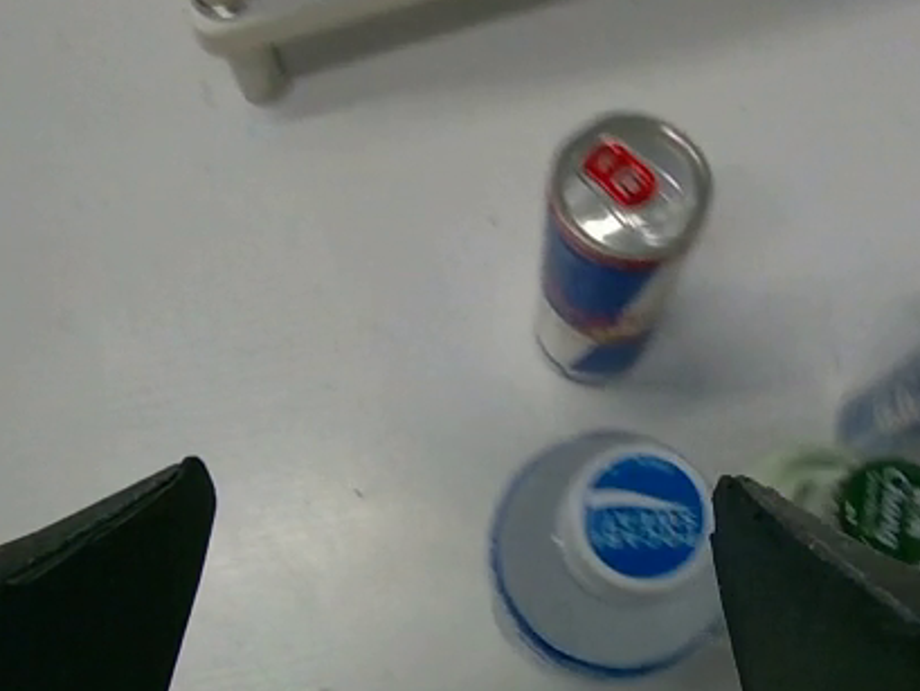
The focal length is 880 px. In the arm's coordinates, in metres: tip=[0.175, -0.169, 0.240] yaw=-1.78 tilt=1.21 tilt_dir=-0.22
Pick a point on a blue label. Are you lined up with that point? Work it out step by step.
Blue label: at (644, 514)
Spot straight below the gripper: (464, 605)
Error right in the picture ≈ 0.037 m
Error up in the picture ≈ 0.001 m
Picture right, in the arm's axes = (cos(yaw), sin(yaw)) = (cos(-1.78), sin(-1.78)) = (-0.208, -0.978)
Picture up, in the arm's axes = (-sin(yaw), cos(yaw)) = (0.978, -0.208)
Move = error right * picture right + error up * picture up = 0.037 * (-0.208, -0.978) + 0.001 * (0.978, -0.208) = (-0.007, -0.036) m
Target = tip + move = (0.175, -0.169) + (-0.007, -0.036) = (0.168, -0.205) m
Distance to move = sqrt((-0.007)^2 + (-0.036)^2) = 0.037 m
Lined up (within 0.02 m)? 0.037 >= 0.02, so no
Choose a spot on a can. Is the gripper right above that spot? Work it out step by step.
Can: at (628, 190)
Spot straight below the gripper: (464, 605)
Error right in the picture ≈ 0.050 m
Error up in the picture ≈ 0.116 m
Picture right, in the arm's axes = (cos(yaw), sin(yaw)) = (cos(-1.78), sin(-1.78)) = (-0.208, -0.978)
Picture up, in the arm's axes = (-sin(yaw), cos(yaw)) = (0.978, -0.208)
Move = error right * picture right + error up * picture up = 0.050 * (-0.208, -0.978) + 0.116 * (0.978, -0.208) = (0.103, -0.073) m
Target = tip + move = (0.175, -0.169) + (0.103, -0.073) = (0.278, -0.242) m
Distance to move = sqrt(0.103^2 + (-0.073)^2) = 0.126 m
Lined up (within 0.02 m)? 0.126 >= 0.02, so no
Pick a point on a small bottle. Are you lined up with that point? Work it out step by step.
Small bottle: at (889, 505)
Spot straight below the gripper: (464, 605)
Error right in the picture ≈ 0.104 m
Error up in the picture ≈ 0.011 m
Picture right, in the arm's axes = (cos(yaw), sin(yaw)) = (cos(-1.78), sin(-1.78)) = (-0.208, -0.978)
Picture up, in the arm's axes = (-sin(yaw), cos(yaw)) = (0.978, -0.208)
Move = error right * picture right + error up * picture up = 0.104 * (-0.208, -0.978) + 0.011 * (0.978, -0.208) = (-0.011, -0.104) m
Target = tip + move = (0.175, -0.169) + (-0.011, -0.104) = (0.164, -0.273) m
Distance to move = sqrt((-0.011)^2 + (-0.104)^2) = 0.105 m
Lined up (within 0.02 m)? 0.105 >= 0.02, so no
